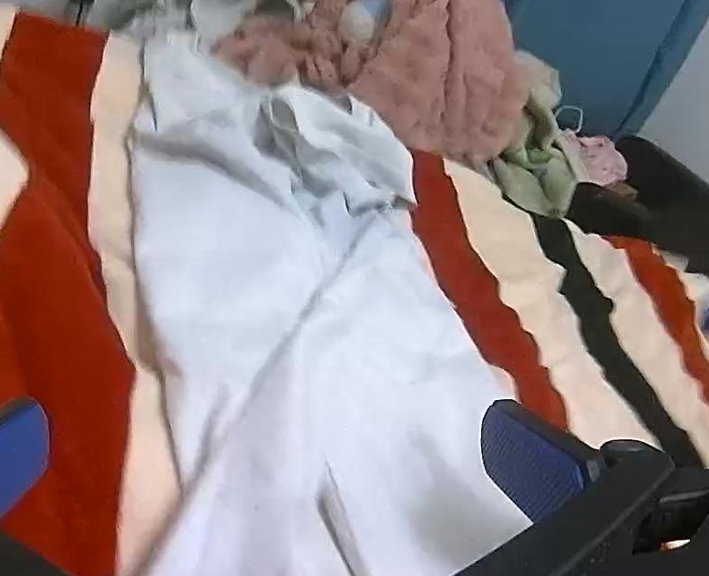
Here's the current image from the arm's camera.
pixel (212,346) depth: 33.0 centimetres
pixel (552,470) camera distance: 11.2 centimetres
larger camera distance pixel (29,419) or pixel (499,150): pixel (499,150)
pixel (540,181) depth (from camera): 153.2 centimetres
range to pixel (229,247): 39.9 centimetres
